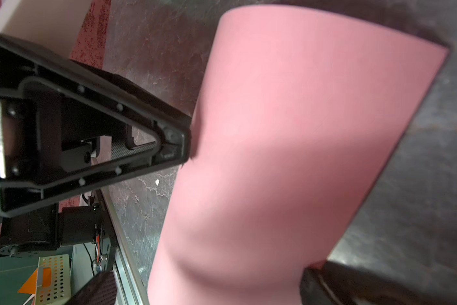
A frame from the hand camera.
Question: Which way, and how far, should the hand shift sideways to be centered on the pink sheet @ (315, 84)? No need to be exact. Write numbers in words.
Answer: Thirty-nine millimetres to the right.

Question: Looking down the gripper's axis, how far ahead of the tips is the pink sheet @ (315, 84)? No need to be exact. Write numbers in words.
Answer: Nineteen millimetres.

